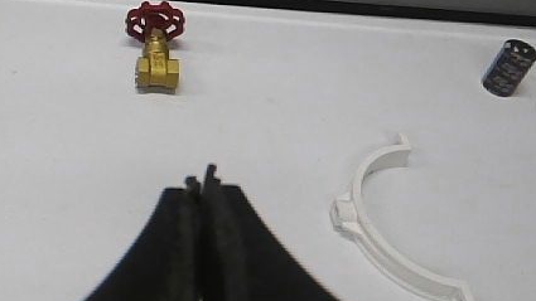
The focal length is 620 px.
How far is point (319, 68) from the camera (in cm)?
57.1
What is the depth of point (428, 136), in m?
0.526
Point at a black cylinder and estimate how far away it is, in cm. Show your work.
Location: (517, 56)
Edge pixels: (491, 92), (526, 43)
Span in pixels = √((526 − 491)² + (92 − 43)²) = 60 px
True span ≈ 5.4 cm
Depth = focal length × true span ÷ span in pixels = 620 × 5.4 ÷ 60 = 55.8 cm
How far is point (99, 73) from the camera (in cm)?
52.0
